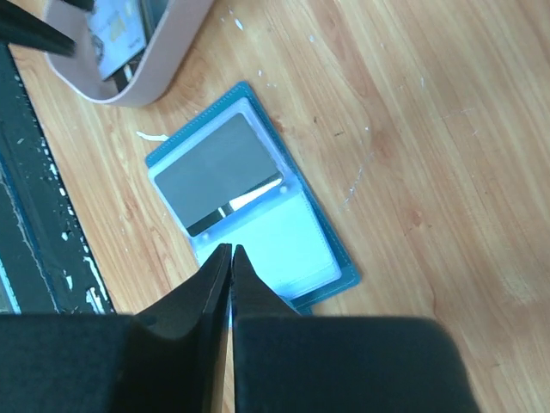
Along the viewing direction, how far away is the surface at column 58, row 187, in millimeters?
The depth is 330 millimeters.
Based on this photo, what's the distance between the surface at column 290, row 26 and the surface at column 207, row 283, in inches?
Straight line: 8.1 inches.
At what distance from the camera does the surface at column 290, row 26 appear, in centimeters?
The surface at column 290, row 26 sits about 24.6 centimeters away.
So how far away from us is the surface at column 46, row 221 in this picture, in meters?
0.340 meters from the camera.
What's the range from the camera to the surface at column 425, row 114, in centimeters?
22.7 centimeters or so.
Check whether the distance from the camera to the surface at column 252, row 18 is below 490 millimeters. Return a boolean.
true
